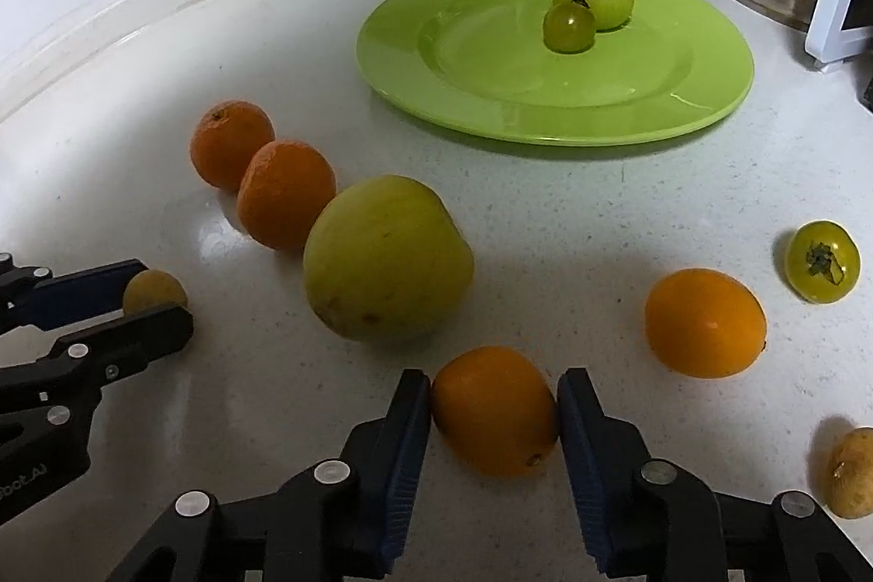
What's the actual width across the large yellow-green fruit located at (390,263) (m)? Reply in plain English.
The true width of the large yellow-green fruit located at (390,263) is 0.047 m.
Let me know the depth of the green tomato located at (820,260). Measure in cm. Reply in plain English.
From where the picture was taken, the green tomato located at (820,260) is about 13.6 cm away.
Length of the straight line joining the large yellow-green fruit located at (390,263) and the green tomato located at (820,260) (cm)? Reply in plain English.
A straight line from the large yellow-green fruit located at (390,263) to the green tomato located at (820,260) would be 13.9 cm long.
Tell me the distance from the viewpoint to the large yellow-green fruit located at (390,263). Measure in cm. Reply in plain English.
From where the picture was taken, the large yellow-green fruit located at (390,263) is about 12.1 cm away.
